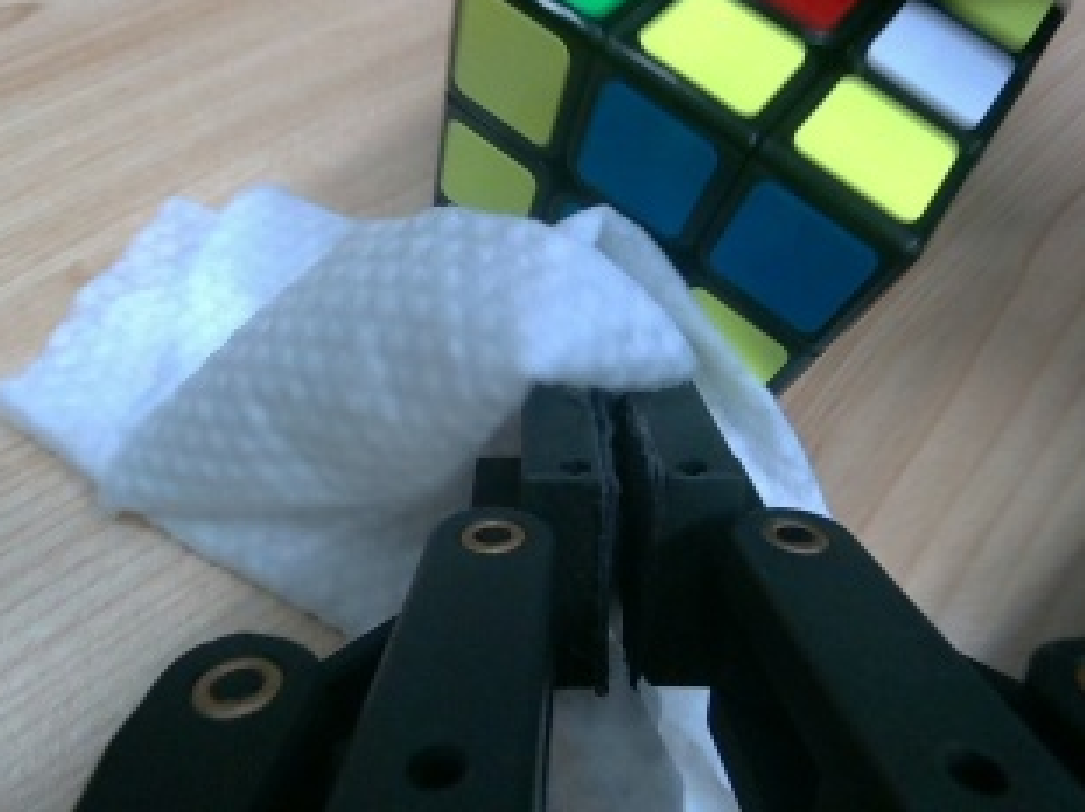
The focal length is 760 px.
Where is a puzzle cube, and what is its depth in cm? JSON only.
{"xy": [768, 106], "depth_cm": 8.0}
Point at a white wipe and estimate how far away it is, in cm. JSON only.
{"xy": [278, 383], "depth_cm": 9.6}
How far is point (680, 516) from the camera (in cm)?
7.0
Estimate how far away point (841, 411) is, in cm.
13.0
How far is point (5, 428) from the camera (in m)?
0.103
